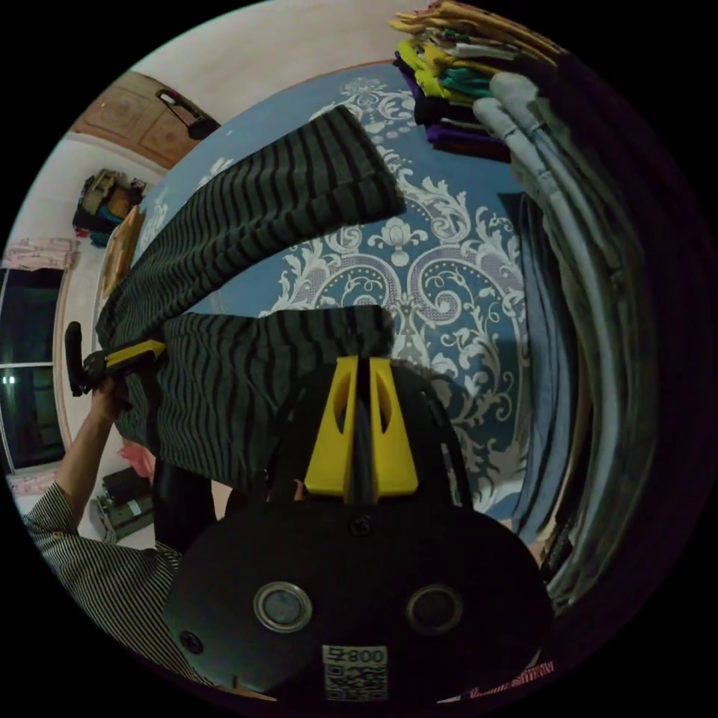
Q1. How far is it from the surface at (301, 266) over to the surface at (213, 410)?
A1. 9 inches

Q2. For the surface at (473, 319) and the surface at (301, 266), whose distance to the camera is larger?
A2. the surface at (301, 266)

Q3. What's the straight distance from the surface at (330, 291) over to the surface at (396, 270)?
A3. 3 inches

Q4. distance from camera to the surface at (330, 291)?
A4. 9 inches

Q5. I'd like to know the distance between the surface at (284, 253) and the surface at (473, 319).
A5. 10 inches

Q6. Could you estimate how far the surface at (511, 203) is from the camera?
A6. 7 inches

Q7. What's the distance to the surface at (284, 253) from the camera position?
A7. 10 inches

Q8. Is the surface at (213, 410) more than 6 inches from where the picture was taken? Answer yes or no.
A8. yes

